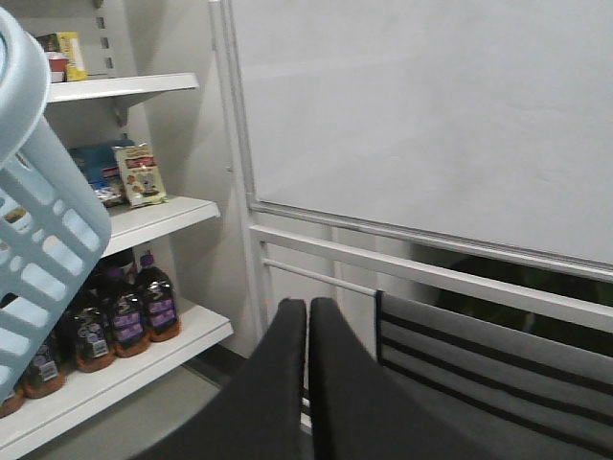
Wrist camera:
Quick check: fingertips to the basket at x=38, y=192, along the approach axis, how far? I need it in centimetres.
11.2 centimetres
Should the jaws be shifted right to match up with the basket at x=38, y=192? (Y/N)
N
